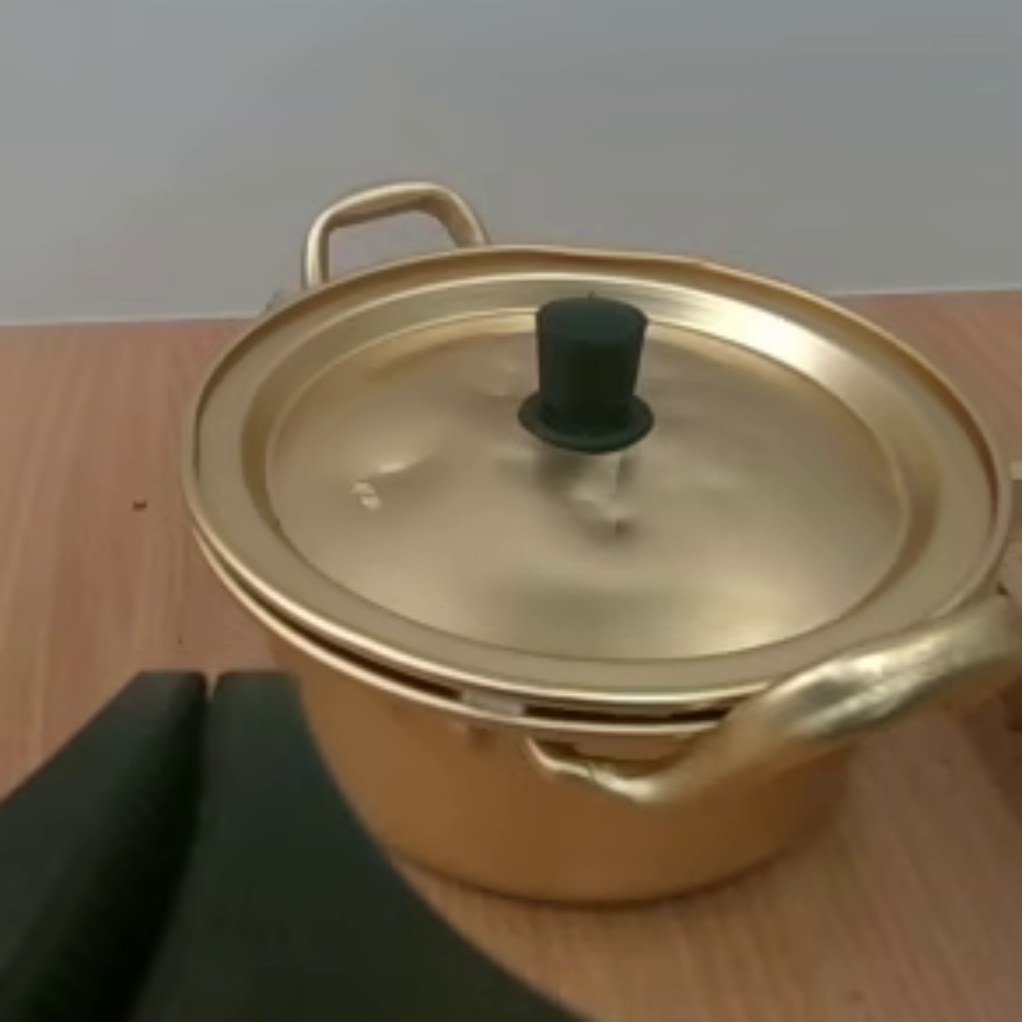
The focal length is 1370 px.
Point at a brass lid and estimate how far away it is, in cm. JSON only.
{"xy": [799, 498], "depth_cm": 26.6}
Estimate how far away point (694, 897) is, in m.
0.272
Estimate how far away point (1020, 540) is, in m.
0.357
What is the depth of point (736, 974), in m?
0.257
